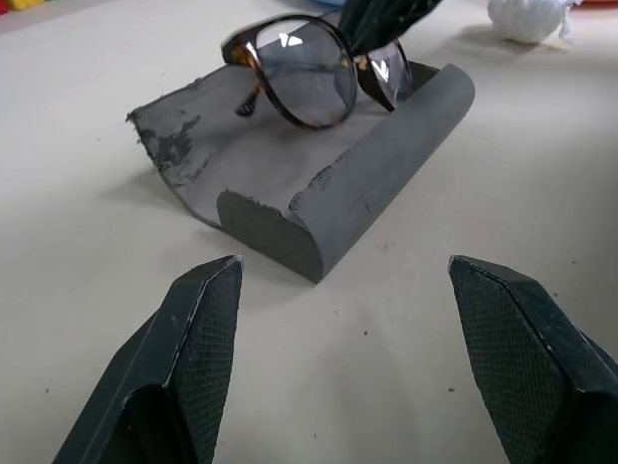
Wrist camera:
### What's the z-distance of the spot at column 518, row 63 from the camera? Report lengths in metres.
0.278

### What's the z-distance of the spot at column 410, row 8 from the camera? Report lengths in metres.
0.177

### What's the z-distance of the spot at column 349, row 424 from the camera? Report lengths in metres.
0.116

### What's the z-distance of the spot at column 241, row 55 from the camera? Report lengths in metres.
0.172

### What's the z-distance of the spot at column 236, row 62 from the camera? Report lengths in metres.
0.178

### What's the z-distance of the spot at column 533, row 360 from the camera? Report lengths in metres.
0.065

